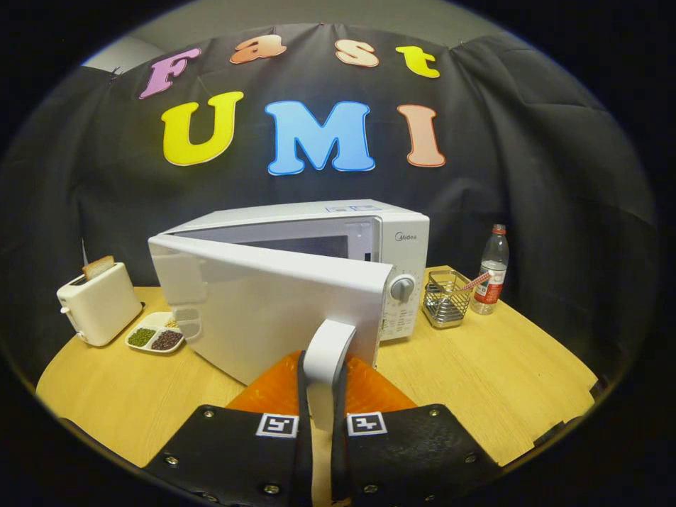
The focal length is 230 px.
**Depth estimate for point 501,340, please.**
About 32.3 cm.

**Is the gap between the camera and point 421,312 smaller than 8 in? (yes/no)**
no

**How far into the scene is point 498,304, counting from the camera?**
44.7 cm.

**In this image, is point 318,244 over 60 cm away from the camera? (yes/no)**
no

